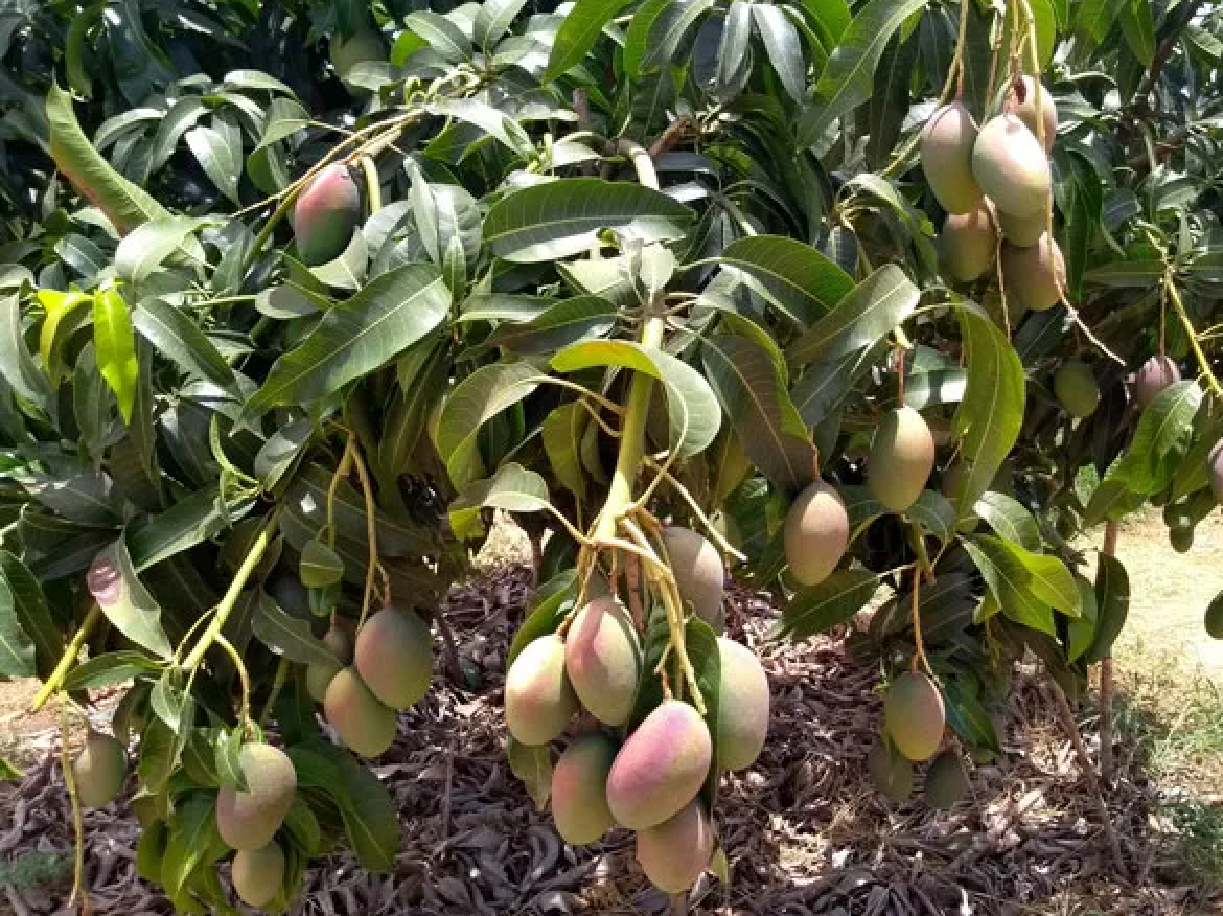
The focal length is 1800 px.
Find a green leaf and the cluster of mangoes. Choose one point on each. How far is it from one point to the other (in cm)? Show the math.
Green leaf: at (985, 402), depth ≈ 160.3 cm
Cluster of mangoes: at (651, 745), depth ≈ 128.3 cm
Difference across the image ≈ 36.7 cm
Depth difference = 160.3 - 128.3 = 32.0 cm
Distance = √(difference across the image² + depth difference²) = √(36.7² + 32.0²) = 48.7 cm
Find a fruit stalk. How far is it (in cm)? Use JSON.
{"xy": [233, 594], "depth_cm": 162.8}
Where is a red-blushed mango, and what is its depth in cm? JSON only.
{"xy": [741, 707], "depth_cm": 133.6}
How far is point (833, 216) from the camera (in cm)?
188.9
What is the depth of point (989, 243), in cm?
175.7
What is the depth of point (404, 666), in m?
1.666
